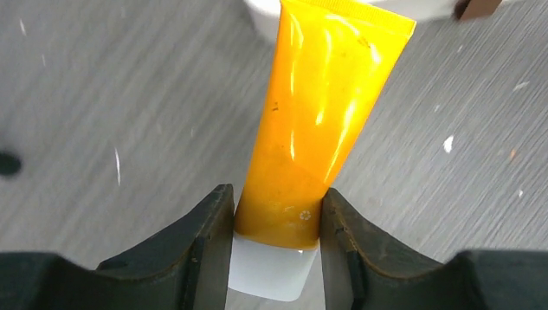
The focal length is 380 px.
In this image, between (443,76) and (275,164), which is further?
(443,76)

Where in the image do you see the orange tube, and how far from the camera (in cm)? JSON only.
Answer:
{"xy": [320, 111], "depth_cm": 12.1}

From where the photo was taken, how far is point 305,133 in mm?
123

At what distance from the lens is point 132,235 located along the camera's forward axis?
0.918 ft

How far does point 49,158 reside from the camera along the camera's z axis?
0.914 ft

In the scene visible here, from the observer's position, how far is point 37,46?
27.3cm

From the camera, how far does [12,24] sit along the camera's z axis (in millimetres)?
272

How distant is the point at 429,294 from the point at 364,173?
23.0 cm

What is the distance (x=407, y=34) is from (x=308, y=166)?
0.053 m

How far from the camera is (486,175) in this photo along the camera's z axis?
0.868ft

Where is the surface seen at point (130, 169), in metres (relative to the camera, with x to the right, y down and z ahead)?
(-0.105, 0.010, 0.276)

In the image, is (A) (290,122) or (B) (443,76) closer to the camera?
(A) (290,122)

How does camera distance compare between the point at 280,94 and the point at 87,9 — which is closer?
the point at 280,94

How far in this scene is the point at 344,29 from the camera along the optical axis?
0.375ft

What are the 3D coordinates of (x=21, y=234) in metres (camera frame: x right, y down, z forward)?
(-0.190, 0.060, 0.284)

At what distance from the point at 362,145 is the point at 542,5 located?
159 millimetres

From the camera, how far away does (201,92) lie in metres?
0.270

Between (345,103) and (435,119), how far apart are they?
6.71 inches
